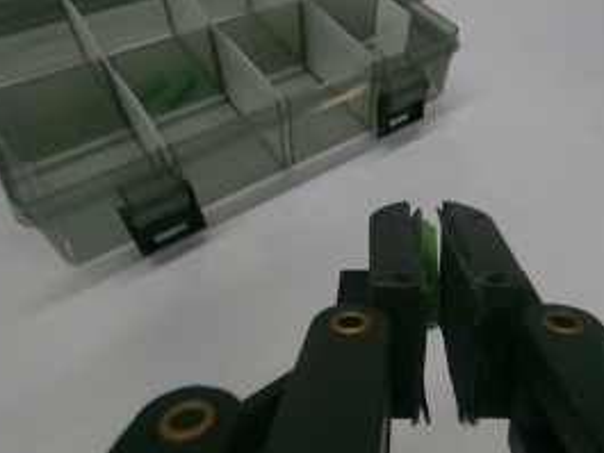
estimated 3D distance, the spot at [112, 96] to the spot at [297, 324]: 0.132 metres
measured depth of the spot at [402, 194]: 0.224 metres
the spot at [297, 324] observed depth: 0.188 metres
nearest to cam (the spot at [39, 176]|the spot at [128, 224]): the spot at [128, 224]
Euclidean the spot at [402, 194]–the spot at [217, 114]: 0.101 metres
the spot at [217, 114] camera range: 0.254 metres
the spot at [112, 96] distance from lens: 0.231 metres
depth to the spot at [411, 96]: 0.228 metres
